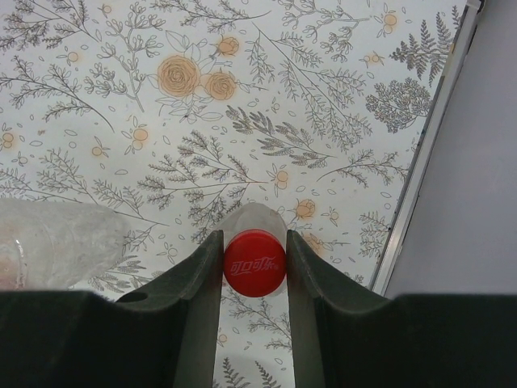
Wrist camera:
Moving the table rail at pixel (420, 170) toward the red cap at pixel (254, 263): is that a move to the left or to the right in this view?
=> left
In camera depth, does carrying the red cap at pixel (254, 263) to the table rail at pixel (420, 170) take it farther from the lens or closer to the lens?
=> farther
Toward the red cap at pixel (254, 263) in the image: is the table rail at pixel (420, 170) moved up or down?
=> down
